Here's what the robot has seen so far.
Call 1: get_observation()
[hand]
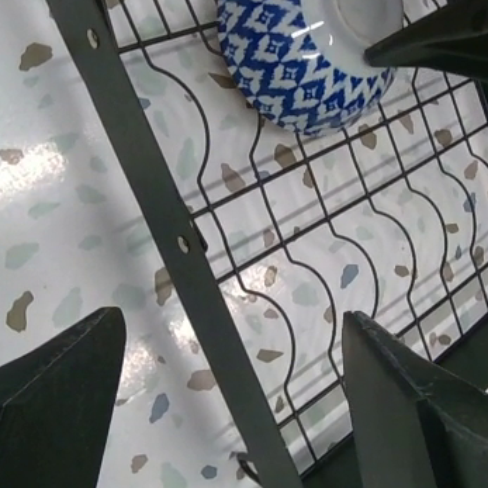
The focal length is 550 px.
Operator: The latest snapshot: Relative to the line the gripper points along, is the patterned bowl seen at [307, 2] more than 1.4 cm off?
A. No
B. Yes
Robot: B
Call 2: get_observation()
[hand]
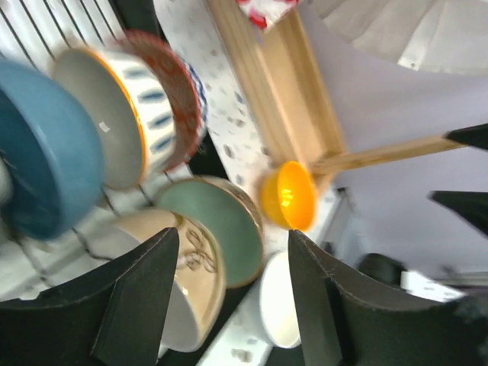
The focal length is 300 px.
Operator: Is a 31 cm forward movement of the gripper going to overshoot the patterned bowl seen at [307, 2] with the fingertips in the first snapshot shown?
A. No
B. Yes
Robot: B
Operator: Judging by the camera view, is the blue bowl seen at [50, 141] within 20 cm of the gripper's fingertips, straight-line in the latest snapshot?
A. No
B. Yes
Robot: B
